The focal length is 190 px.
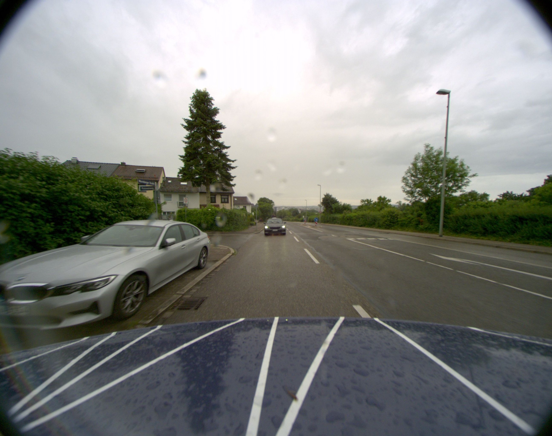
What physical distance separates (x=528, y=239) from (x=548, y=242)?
2.68 feet

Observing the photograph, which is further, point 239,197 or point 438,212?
point 239,197

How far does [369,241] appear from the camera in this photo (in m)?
12.0

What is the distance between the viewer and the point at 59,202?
576 centimetres

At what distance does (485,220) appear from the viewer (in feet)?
41.1

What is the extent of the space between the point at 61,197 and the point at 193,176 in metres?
19.1

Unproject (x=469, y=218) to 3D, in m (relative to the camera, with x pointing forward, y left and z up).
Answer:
(13.72, -13.65, 0.08)

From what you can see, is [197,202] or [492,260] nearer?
[492,260]

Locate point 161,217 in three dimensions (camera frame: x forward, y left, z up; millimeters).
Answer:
(19705, 11768, 258)

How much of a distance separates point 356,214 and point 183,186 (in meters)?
30.2

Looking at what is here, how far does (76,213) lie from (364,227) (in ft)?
93.5

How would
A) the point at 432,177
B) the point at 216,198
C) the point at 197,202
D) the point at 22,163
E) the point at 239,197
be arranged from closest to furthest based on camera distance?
the point at 22,163 < the point at 432,177 < the point at 197,202 < the point at 216,198 < the point at 239,197

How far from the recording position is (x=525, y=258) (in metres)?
7.81

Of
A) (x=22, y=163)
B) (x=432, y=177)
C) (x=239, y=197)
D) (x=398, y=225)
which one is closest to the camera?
(x=22, y=163)

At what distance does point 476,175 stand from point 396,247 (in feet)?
36.8

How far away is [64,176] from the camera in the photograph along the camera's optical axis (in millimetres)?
6843

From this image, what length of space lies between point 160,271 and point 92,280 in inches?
44.7

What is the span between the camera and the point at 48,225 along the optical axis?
5.89 m

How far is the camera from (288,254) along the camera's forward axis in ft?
28.6

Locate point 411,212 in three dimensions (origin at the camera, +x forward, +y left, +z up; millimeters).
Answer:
(22708, -15771, 902)

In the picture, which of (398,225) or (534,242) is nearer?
(534,242)

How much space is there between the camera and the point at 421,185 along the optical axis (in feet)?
51.8

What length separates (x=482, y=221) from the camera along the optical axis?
12.8 meters
